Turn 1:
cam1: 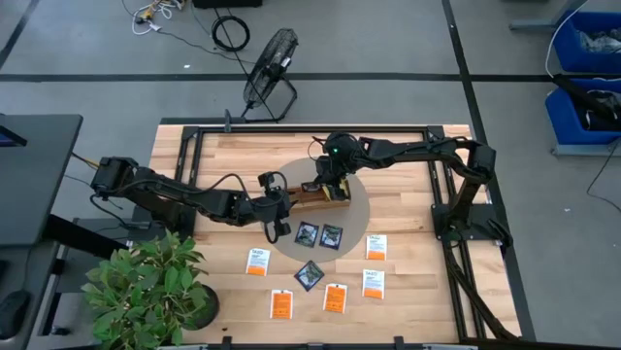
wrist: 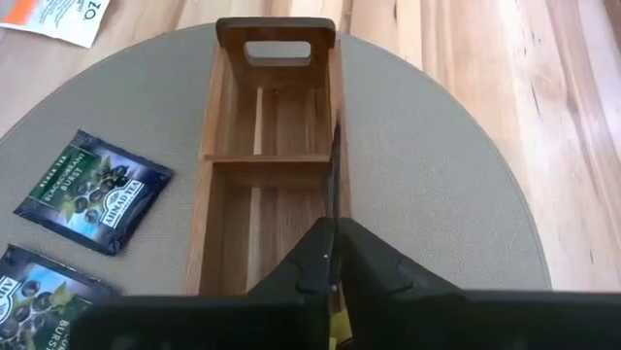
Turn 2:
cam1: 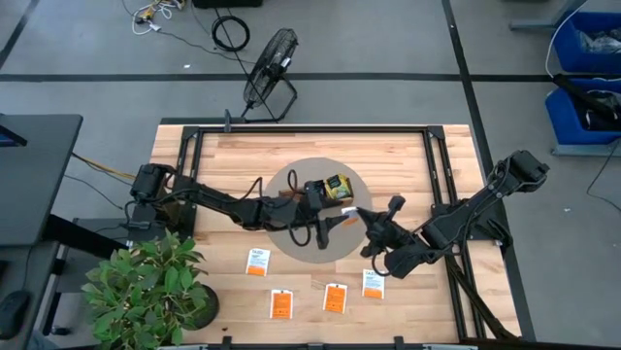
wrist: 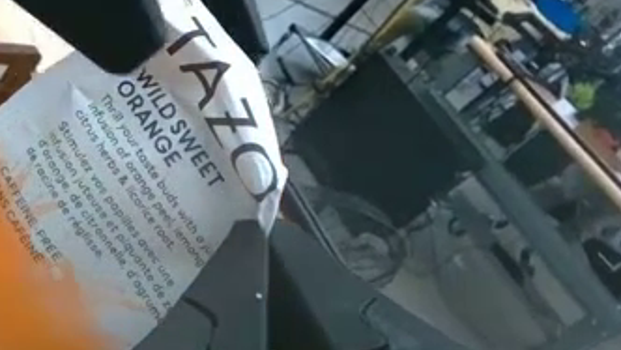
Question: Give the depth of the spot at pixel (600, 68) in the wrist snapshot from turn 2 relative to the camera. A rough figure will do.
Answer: 115 inches

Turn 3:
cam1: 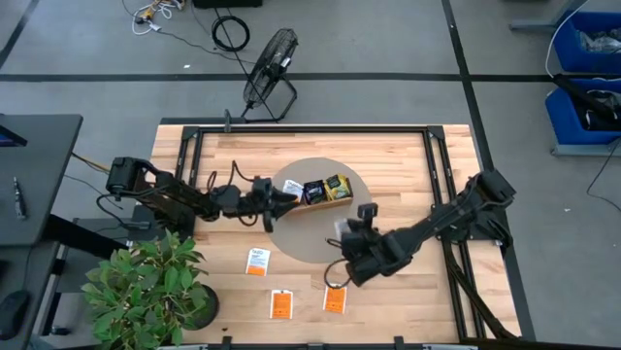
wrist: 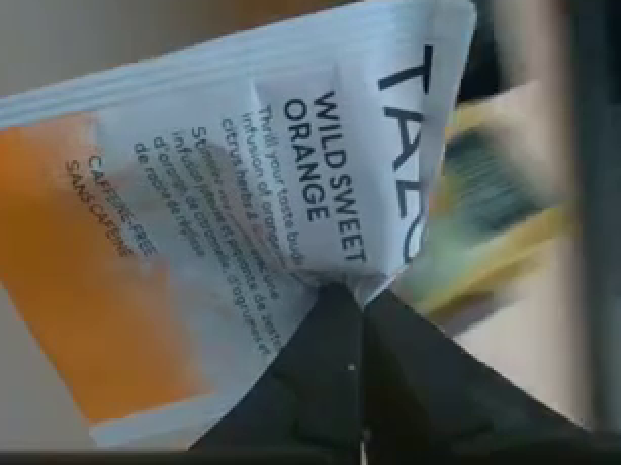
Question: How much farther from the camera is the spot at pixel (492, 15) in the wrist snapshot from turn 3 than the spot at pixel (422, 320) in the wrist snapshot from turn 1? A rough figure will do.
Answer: 8 inches

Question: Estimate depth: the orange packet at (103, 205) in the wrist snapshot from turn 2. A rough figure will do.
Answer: 4 inches

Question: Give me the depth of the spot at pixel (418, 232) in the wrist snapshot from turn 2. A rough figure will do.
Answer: 115 inches

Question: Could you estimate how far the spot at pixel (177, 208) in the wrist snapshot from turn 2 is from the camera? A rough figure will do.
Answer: 4 inches

